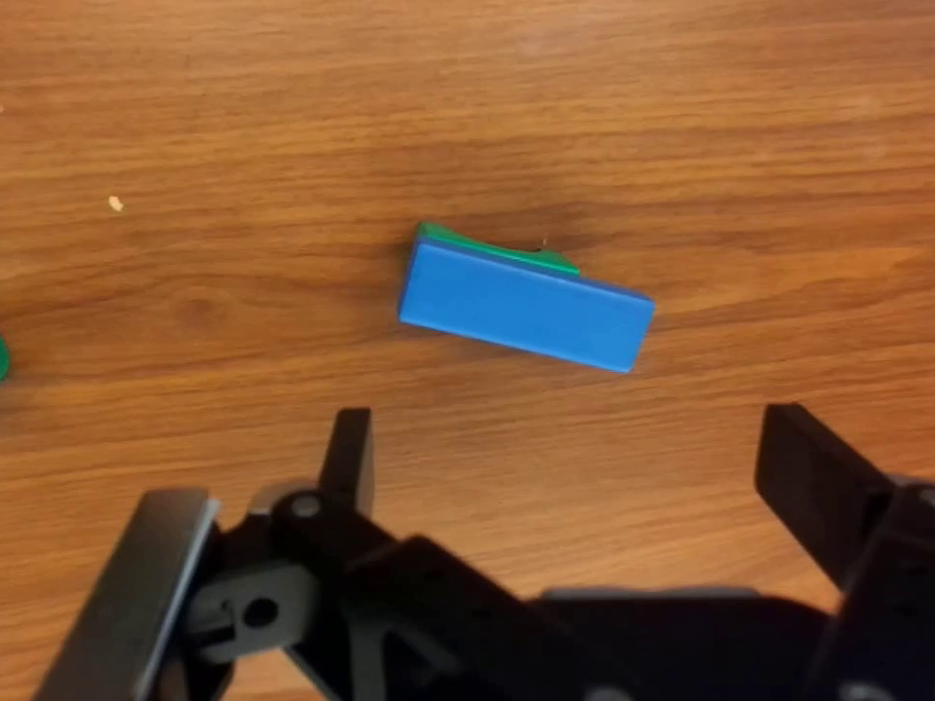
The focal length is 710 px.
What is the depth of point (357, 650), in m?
0.097
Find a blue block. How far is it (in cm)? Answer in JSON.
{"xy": [527, 308], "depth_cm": 24.8}
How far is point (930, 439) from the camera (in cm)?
33.3
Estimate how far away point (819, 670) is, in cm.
7.3
